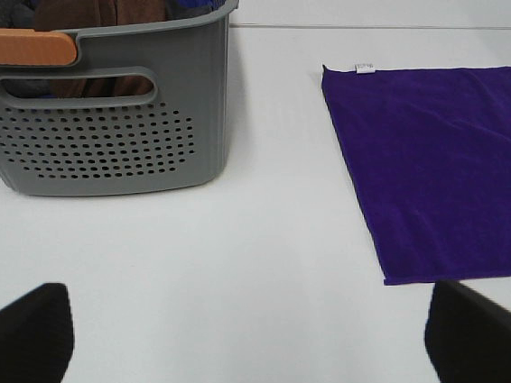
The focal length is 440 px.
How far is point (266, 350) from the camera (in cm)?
36.1
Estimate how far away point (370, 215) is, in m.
0.45
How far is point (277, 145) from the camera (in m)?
0.51
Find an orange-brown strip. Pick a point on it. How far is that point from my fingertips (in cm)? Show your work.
Where the fingertips would meet: at (250, 313), depth ~ 12.1 cm
Orange-brown strip: at (17, 45), depth ~ 30.6 cm
Ahead = object depth - fingertip depth = 30.6 - 12.1 = 18.5 cm
Right of the fingertips ~ -15.8 cm
Down from the fingertips ~ -13.4 cm
Distance = sqrt(ahead**2 + right**2 + down**2) = sqrt(18.5**2 + (-15.8)**2 + (-13.4)**2) = 27.8 cm
